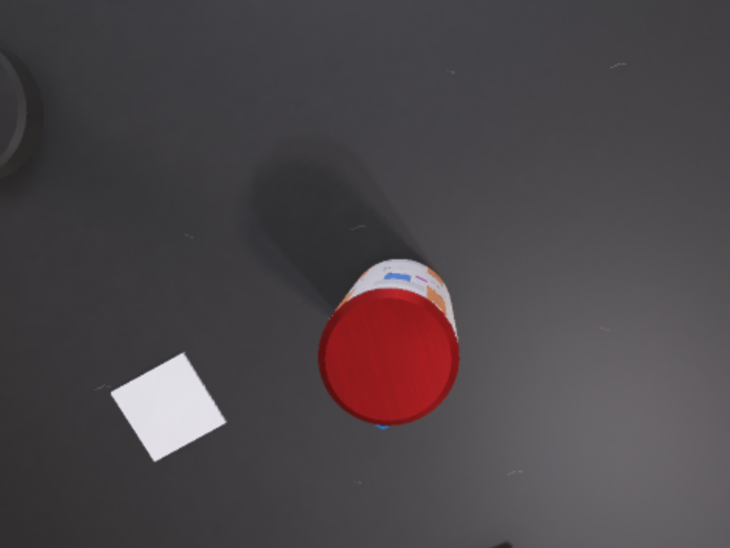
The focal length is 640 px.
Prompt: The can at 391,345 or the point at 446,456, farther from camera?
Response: The point at 446,456.

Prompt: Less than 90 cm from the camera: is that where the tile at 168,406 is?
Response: Yes

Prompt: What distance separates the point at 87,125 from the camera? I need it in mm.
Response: Somewhere near 423 mm.

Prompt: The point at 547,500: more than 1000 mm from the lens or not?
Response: No

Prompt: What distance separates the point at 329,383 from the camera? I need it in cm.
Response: The camera is 30.4 cm from the point at 329,383.

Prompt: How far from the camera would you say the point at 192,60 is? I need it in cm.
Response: Approximately 41.1 cm.

